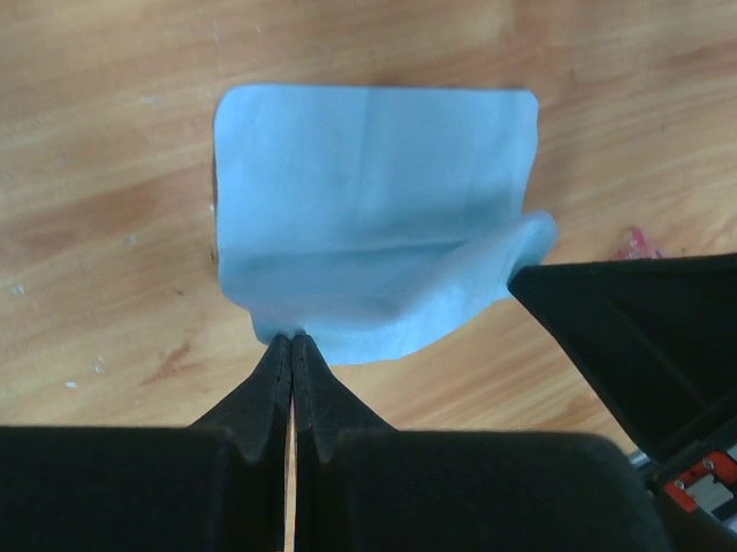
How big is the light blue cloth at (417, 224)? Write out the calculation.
Physical size ≈ 13.0 cm
Endpoints: (217, 224), (554, 224)
Size in pixels = 554 − 217 = 337 px
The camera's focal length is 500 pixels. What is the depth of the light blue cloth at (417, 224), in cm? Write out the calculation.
Depth = focal length × physical size ÷ size in pixels = 500 × 13.0 ÷ 337 = 19.3 cm
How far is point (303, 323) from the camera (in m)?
0.149
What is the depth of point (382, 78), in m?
0.179
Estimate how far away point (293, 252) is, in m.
0.192
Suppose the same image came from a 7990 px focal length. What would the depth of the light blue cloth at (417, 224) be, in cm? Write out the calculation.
Depth = focal length × physical size ÷ size in pixels = 7990 × 13.0 ÷ 337 = 308.2 cm
